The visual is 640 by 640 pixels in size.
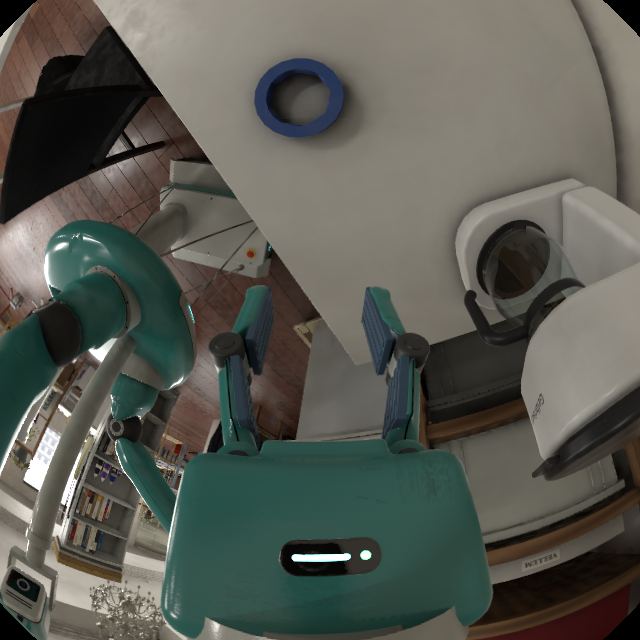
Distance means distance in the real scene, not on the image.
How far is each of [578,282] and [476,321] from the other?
135mm

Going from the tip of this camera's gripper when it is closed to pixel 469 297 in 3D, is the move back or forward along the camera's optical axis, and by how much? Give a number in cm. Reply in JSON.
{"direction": "forward", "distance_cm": 15.6}

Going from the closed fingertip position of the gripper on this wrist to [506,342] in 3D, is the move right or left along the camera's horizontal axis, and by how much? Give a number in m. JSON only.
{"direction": "right", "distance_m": 0.204}

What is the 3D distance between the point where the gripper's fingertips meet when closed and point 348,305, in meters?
0.299

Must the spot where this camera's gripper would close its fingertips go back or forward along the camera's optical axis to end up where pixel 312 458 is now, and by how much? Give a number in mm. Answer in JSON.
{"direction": "back", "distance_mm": 81}

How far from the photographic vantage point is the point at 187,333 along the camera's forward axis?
0.521 m

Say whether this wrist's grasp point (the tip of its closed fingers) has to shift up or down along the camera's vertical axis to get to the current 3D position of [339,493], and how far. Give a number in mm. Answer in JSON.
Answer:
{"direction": "down", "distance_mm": 37}

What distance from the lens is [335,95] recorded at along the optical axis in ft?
0.661

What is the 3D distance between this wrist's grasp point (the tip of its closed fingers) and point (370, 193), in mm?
239

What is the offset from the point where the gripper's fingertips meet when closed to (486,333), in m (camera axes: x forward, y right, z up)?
(0.110, 0.187, -0.017)

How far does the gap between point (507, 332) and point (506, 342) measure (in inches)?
0.44

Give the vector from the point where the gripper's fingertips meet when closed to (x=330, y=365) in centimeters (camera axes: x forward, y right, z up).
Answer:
(104.0, 4.9, -21.2)

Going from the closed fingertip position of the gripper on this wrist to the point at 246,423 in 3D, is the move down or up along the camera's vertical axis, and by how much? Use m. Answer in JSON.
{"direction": "down", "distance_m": 0.034}

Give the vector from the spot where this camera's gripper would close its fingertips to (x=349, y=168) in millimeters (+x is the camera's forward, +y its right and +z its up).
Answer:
(144, 37, 187)

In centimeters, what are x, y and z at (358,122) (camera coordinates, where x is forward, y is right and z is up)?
(23.8, 4.5, 23.2)

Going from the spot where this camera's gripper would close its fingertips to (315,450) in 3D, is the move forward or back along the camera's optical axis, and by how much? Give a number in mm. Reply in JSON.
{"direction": "back", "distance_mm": 79}

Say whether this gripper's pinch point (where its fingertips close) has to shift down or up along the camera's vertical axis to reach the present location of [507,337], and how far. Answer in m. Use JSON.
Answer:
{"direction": "down", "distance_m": 0.020}

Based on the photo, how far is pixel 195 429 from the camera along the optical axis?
3337mm

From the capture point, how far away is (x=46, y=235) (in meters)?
1.202
